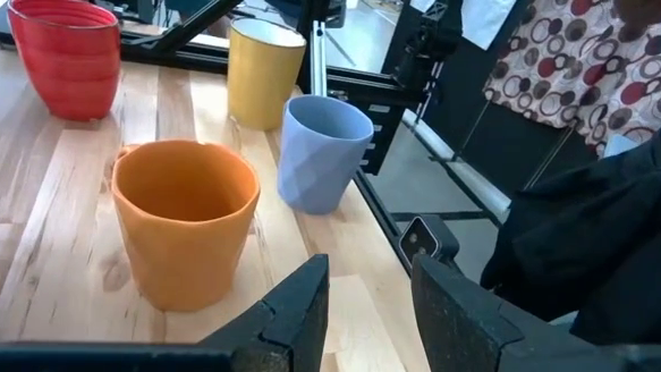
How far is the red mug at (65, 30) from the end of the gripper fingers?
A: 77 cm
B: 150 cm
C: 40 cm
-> C
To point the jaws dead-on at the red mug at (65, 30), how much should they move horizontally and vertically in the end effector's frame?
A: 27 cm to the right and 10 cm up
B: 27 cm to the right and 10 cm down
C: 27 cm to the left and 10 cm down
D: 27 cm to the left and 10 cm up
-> D
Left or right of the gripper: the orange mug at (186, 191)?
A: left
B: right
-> A
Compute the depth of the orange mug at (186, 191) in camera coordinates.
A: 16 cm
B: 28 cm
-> B
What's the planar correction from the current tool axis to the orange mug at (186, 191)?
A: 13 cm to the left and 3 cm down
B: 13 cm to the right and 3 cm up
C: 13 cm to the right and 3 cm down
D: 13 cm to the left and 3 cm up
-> A
